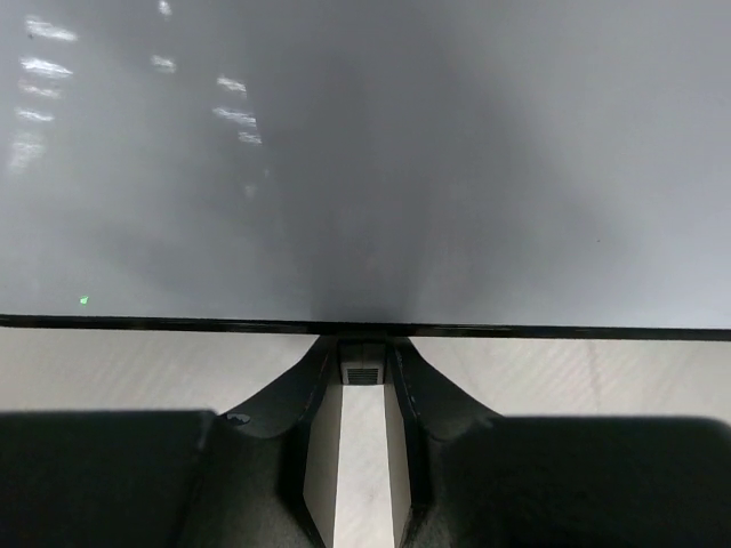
Please report the distance between the lens and the board at <377, 171>. approx. 14.4cm
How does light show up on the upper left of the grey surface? As bright, streaky white reflections.
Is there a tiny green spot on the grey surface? Yes, there is a tiny bright green spot near its lower left edge.
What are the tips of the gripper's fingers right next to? The fingertips are next to the dark edge of the large grey panel.
Please report the distance between the lens and the surface at <676, 187>. approx. 15.6cm
